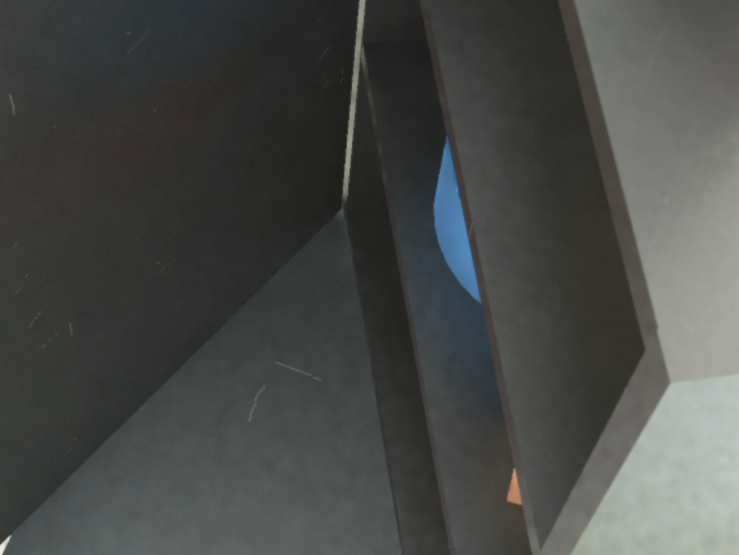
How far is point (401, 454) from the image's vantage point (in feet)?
2.32

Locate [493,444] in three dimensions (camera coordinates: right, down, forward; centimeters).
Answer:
(4.4, 5.9, 56.4)

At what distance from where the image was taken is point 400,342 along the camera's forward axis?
0.73 m

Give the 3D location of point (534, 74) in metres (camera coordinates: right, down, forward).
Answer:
(0.049, -0.061, 0.470)

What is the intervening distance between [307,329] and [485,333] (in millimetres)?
175

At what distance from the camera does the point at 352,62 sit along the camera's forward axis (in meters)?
0.66

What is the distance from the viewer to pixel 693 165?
297 millimetres

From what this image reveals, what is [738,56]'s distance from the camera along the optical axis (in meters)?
0.31

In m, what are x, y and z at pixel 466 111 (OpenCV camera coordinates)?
(0.028, -0.049, 0.463)

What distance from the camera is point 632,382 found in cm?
30.0

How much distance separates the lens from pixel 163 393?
0.72 m

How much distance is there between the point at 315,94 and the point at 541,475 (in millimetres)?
272

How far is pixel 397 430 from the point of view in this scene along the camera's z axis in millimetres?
712

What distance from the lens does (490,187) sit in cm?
45.2
